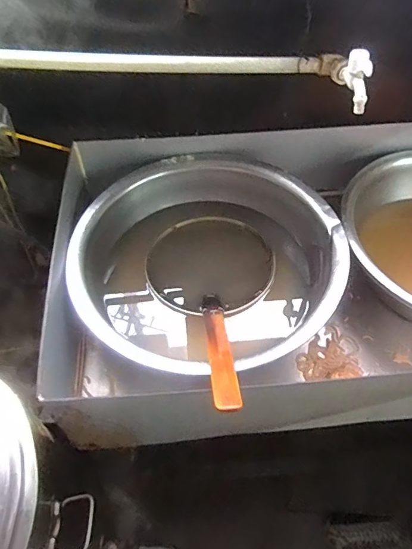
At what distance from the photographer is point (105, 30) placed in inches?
30.97

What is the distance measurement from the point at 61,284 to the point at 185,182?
1.264ft

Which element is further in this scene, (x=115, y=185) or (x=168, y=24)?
(x=115, y=185)

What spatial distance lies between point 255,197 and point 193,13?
41.2cm

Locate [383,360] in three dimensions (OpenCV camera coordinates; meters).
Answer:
(0.377, 0.183, 0.917)

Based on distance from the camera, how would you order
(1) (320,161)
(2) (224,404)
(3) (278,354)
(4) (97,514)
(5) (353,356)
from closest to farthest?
(2) (224,404) → (3) (278,354) → (5) (353,356) → (1) (320,161) → (4) (97,514)

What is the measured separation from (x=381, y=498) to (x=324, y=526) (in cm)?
19.5

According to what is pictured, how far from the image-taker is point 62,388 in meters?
0.79

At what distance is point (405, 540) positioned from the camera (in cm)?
129.1

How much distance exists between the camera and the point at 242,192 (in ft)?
3.44

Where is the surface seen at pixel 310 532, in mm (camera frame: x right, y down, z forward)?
(320, 790, 1324)

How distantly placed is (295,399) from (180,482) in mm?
800

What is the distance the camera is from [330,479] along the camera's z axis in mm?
1362

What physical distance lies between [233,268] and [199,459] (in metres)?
0.70

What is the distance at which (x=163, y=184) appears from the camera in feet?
3.36

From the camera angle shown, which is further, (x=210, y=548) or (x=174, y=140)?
(x=210, y=548)

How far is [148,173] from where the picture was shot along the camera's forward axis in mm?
1010

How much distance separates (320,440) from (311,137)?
0.94 meters

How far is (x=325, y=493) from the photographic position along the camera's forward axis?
135.7 cm

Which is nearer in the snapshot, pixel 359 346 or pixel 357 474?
pixel 359 346

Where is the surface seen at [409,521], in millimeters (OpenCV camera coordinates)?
(613, 746, 1304)

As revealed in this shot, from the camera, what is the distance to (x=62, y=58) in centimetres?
75.1

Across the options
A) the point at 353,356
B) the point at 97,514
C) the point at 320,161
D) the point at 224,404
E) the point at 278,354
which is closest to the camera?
the point at 224,404
